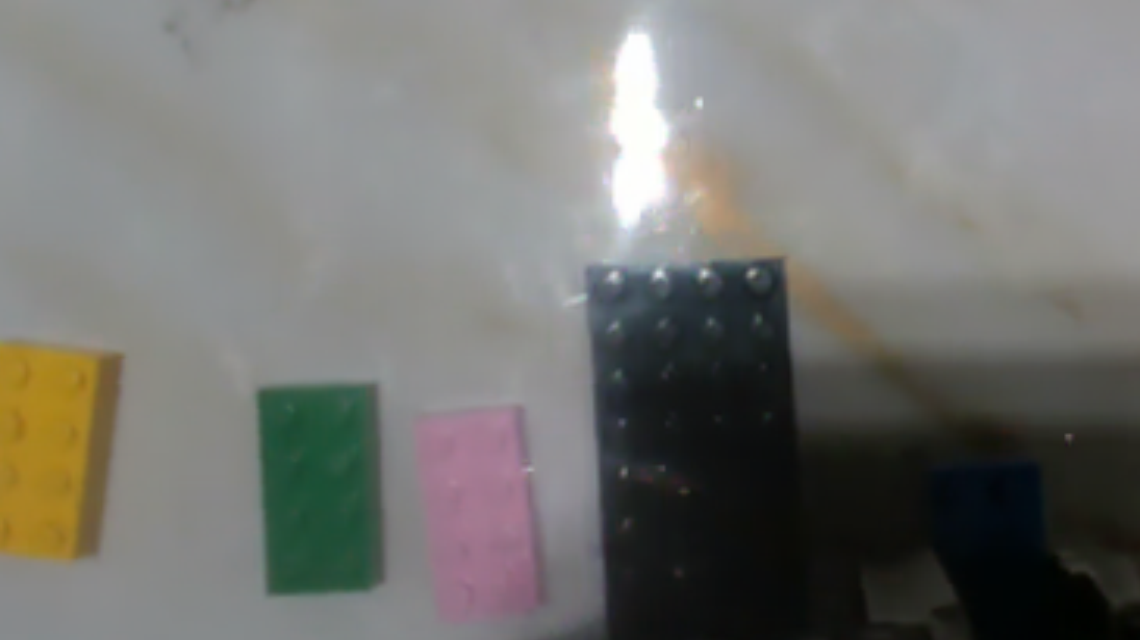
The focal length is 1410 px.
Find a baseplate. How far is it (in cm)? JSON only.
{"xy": [688, 323], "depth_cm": 22.5}
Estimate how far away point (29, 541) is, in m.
0.214
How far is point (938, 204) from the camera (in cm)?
22.9
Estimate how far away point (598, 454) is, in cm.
22.5
